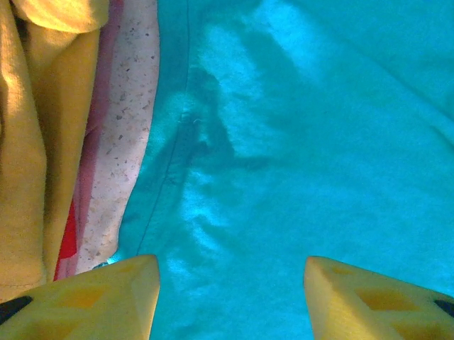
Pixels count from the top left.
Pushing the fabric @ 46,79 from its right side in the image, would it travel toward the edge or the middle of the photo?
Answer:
The edge
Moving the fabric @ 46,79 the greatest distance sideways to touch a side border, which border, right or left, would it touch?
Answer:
Right
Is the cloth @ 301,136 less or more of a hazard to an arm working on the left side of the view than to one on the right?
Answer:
Less
